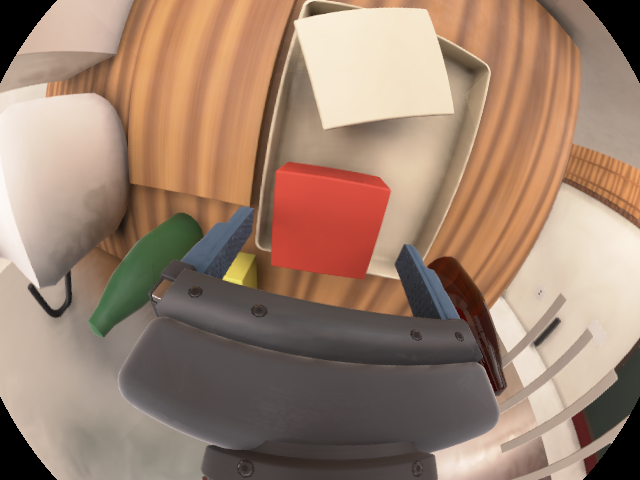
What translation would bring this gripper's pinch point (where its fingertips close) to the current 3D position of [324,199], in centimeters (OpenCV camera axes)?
(-0.3, -2.9, 1.0)

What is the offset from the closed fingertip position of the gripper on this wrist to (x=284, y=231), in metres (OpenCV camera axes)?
(-0.036, -0.006, 0.026)

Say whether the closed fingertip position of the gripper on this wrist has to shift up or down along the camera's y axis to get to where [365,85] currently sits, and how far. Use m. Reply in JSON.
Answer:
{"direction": "up", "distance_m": 0.101}

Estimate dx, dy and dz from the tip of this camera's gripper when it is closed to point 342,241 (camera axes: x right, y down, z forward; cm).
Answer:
(1.3, 0.3, 2.7)

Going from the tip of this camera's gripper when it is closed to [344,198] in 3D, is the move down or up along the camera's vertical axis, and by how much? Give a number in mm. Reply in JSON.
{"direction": "up", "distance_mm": 30}

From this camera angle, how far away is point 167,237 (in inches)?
8.58

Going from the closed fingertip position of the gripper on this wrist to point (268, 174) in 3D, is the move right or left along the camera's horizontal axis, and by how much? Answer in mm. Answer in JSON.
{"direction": "left", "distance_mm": 59}

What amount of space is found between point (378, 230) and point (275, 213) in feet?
0.281

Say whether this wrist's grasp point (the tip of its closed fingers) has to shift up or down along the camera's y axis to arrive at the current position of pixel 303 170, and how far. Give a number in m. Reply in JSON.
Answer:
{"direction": "up", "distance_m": 0.053}

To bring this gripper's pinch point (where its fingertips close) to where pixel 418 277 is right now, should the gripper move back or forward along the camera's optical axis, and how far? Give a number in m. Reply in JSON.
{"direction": "back", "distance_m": 0.032}

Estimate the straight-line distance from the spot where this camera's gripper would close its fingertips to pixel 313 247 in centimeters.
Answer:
3.5

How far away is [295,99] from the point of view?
19.0 centimetres

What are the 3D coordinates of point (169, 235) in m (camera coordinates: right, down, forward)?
(-0.187, -0.006, 0.222)

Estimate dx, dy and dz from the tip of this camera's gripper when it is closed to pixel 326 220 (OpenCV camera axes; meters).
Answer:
(-0.001, -0.014, 0.019)

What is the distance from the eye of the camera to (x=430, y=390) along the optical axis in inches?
1.68

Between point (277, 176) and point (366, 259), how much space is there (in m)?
0.103

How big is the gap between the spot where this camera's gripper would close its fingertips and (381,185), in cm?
5.9

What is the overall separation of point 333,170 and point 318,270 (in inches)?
3.59

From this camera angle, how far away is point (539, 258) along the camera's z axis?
1027 millimetres

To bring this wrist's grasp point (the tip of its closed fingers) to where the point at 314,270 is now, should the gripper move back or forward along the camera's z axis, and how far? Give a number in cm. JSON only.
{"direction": "forward", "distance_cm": 4.4}
